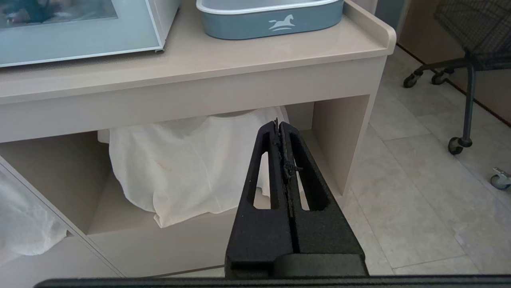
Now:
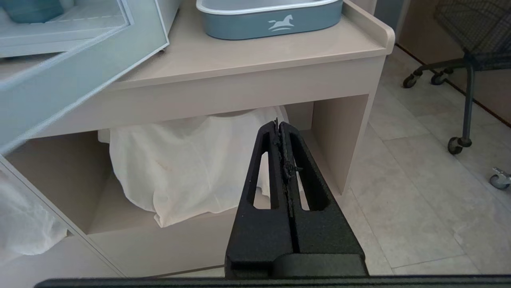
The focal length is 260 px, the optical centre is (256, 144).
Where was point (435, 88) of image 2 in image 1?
[435, 88]
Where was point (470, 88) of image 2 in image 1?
[471, 88]
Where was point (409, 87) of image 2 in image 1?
[409, 87]
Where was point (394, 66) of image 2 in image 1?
[394, 65]
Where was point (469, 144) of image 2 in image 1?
[470, 144]
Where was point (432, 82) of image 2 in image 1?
[432, 82]
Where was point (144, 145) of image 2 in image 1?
[144, 145]
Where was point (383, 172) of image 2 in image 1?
[384, 172]
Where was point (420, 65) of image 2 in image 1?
[420, 64]
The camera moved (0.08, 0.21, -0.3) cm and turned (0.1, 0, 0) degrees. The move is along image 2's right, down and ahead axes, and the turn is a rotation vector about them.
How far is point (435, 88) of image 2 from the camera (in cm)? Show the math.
Match in image 1: (435, 88)
Lens distortion: small
With the camera's turn undone = (435, 88) rotated by (-0.1, 0, 0) degrees = (435, 88)
Disparity in x = 435 - 435 = 0 px, too small to triangulate
Depth ~ 186.6 cm
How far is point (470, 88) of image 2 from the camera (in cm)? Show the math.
Match in image 1: (471, 88)
Lens distortion: small
With the camera's turn undone = (471, 88) rotated by (-0.1, 0, 0) degrees = (471, 88)
Disparity in x = 471 - 470 = 1 px, too small to triangulate
Depth ~ 129.9 cm
